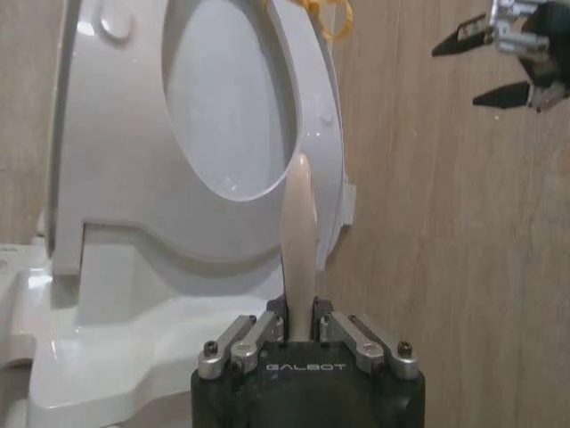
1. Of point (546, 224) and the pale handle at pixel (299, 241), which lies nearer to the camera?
The pale handle at pixel (299, 241)
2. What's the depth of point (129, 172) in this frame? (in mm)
Approximately 313 millimetres
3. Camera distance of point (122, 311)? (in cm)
Approximately 33.6 centimetres
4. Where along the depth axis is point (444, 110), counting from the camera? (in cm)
Approximately 64.4 centimetres
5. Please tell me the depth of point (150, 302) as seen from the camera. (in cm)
Approximately 36.1 centimetres
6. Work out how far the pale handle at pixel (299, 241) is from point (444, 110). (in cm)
Approximately 62.0 centimetres
